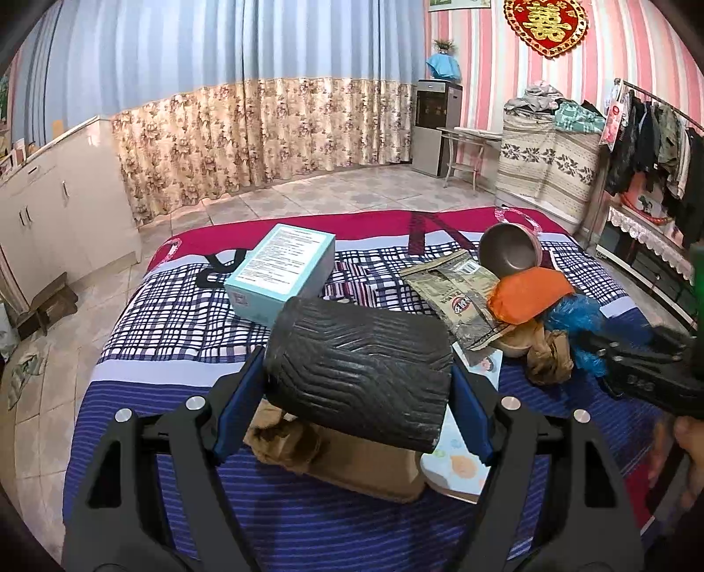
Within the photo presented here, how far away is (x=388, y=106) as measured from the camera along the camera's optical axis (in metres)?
2.324

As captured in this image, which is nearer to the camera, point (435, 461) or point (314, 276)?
point (435, 461)

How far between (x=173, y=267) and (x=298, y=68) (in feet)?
7.345

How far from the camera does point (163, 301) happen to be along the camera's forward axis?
25.9cm

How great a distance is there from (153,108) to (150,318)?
2.029 metres

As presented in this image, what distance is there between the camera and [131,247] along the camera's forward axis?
1310mm

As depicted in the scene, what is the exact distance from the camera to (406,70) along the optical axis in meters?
2.158

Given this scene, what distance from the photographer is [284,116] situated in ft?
6.294

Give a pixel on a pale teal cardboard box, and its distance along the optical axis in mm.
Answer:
[281, 273], 237 mm

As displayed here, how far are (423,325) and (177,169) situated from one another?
87.25 inches

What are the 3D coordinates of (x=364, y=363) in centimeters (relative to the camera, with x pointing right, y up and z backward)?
(0.4, -2.9, -9.2)

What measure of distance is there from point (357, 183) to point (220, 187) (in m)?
1.169

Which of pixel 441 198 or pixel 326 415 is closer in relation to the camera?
pixel 326 415

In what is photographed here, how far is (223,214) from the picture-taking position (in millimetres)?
1757

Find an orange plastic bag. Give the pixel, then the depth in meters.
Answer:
[527, 295], 0.210 meters

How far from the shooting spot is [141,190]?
1515mm

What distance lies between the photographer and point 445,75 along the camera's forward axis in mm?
1968

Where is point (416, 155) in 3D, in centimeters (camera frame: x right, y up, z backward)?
(68.0, 133.1, -262.7)
